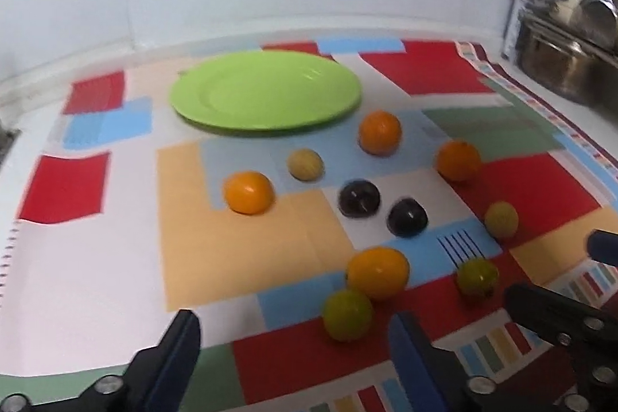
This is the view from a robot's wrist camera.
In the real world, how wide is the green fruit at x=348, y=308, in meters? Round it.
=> 0.03 m.
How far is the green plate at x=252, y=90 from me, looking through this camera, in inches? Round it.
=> 16 in.
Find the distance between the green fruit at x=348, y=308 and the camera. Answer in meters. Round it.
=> 0.18 m.
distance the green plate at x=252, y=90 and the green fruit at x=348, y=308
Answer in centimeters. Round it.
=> 30 cm.
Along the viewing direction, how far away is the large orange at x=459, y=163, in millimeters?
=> 272 mm.
